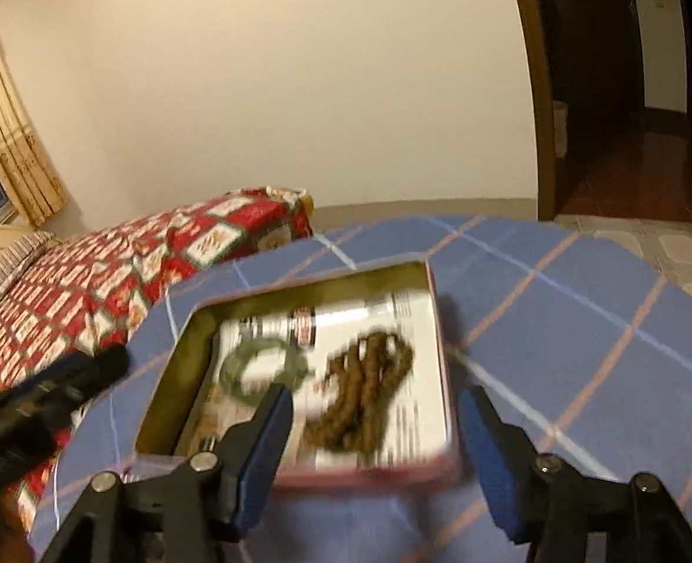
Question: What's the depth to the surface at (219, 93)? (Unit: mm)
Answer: 1369 mm

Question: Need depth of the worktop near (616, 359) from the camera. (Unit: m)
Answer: 0.17 m

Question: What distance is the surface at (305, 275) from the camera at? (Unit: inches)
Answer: 13 in

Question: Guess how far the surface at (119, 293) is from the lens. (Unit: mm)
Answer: 461 mm

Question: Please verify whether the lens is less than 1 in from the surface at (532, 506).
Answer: No

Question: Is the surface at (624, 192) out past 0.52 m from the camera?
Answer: Yes

